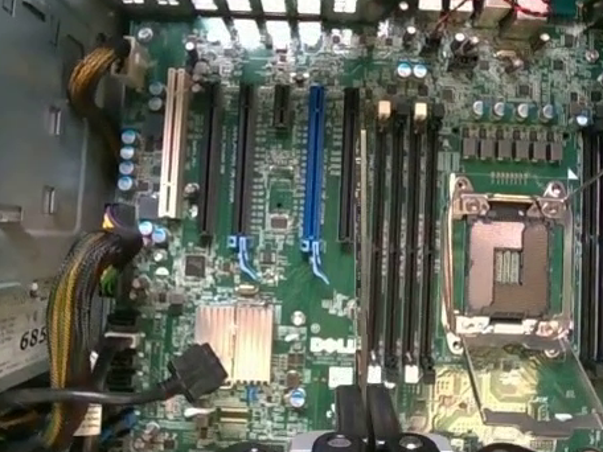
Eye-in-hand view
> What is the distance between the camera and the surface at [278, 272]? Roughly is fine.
31 centimeters
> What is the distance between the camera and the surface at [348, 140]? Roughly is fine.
30 centimeters
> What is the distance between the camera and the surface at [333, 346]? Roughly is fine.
30 centimeters
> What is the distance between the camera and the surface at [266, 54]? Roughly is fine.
31 centimeters
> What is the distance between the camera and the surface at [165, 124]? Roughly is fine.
30 centimeters
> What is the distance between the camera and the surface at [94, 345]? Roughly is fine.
30 centimeters
